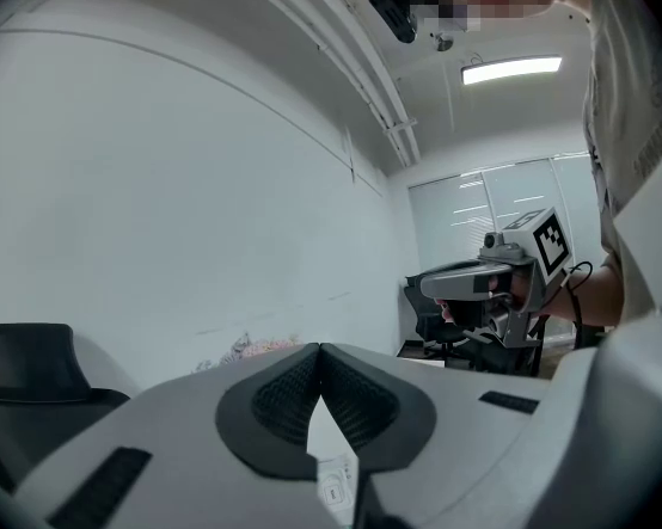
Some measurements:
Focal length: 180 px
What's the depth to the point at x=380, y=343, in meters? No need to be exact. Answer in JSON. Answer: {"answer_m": 1.69}
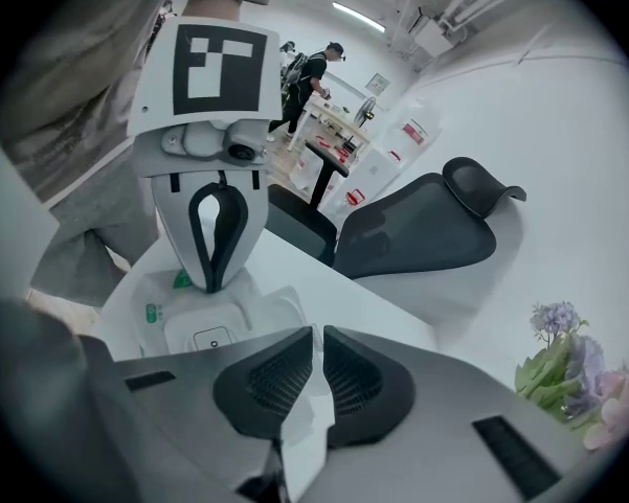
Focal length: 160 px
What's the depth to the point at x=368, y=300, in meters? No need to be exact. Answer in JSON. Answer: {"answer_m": 0.27}
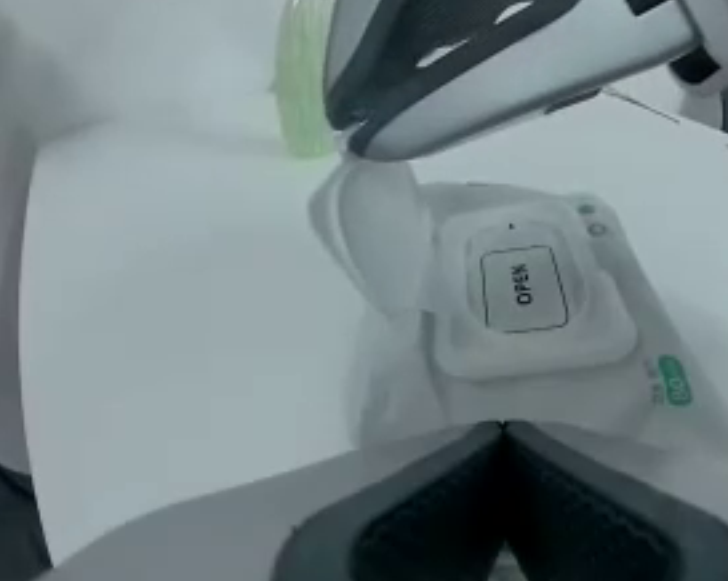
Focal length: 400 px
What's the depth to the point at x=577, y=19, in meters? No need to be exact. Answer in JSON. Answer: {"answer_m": 0.07}
